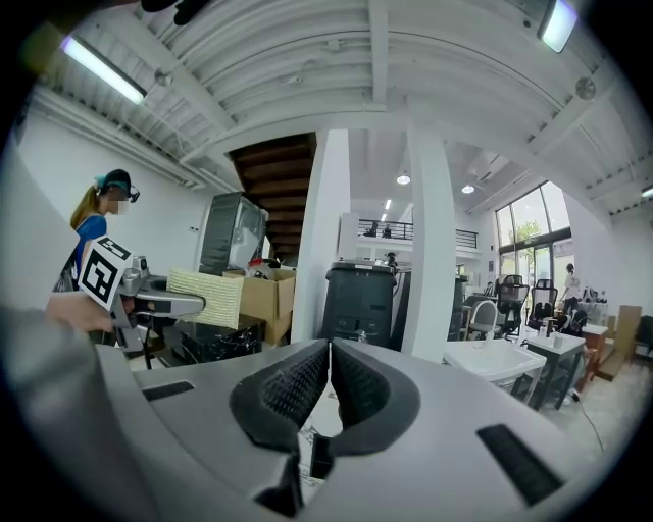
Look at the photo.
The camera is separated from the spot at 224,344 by 0.65 meters.
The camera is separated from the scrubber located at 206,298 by 0.22 meters.
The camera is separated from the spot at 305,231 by 1.25 meters.
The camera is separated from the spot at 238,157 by 1.87 meters.
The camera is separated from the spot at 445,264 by 0.82 meters.
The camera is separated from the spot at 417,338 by 0.80 meters.
